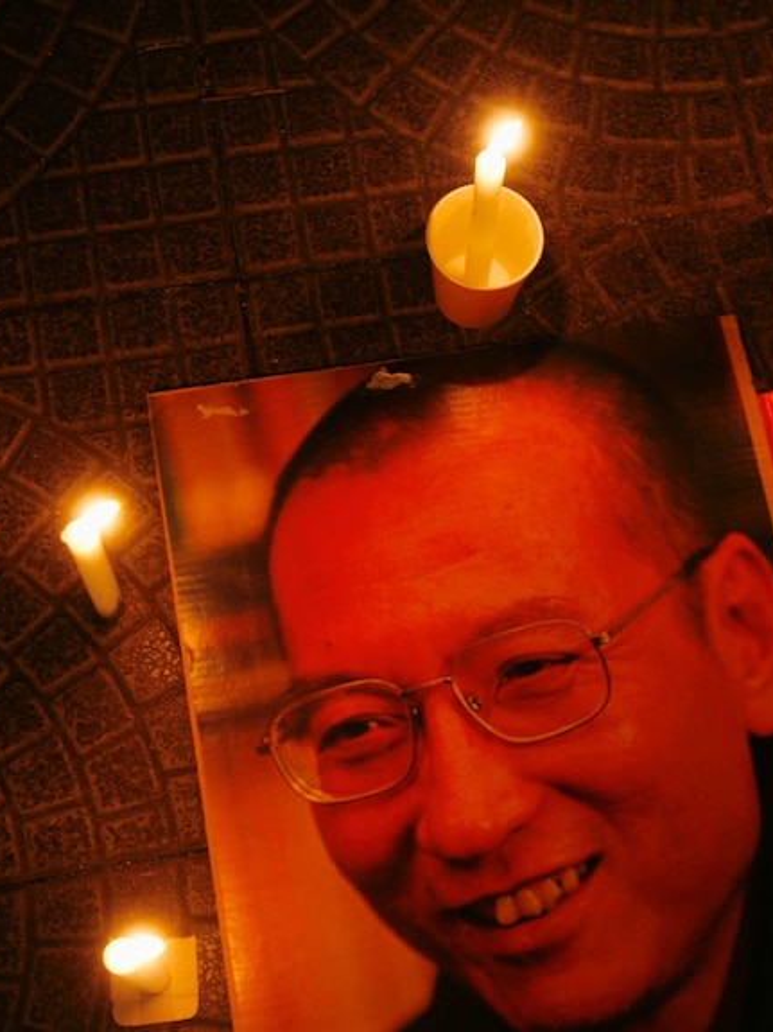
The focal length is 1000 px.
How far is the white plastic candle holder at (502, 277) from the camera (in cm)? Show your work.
Edge pixels: (472, 184), (472, 330)
Real size ≈ 11.9 cm
Size in pixels = 330 − 184 = 146 px
Distance from the camera = focal length × real size ÷ size in pixels = 1000 × 11.9 ÷ 146 = 81.5 cm
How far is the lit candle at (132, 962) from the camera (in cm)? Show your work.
Edge pixels: (102, 961), (166, 961)
Real size ≈ 4.6 cm
Size in pixels = 166 − 102 = 64 px
Distance from the camera = focal length × real size ÷ size in pixels = 1000 × 4.6 ÷ 64 = 71.9 cm
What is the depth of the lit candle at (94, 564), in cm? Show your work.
Edge pixels: (101, 494), (100, 616)
Real size ≈ 9.3 cm
Size in pixels = √((101 − 100)² + (616 − 494)²) = 122 px
Distance from the camera = focal length × real size ÷ size in pixels = 1000 × 9.3 ÷ 122 = 76.2 cm
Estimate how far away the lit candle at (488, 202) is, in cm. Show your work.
Edge pixels: (507, 115), (467, 283)
Real size ≈ 13.6 cm
Size in pixels = √((507 − 467)² + (283 − 115)²) = 173 px
Distance from the camera = focal length × real size ÷ size in pixels = 1000 × 13.6 ÷ 173 = 78.6 cm
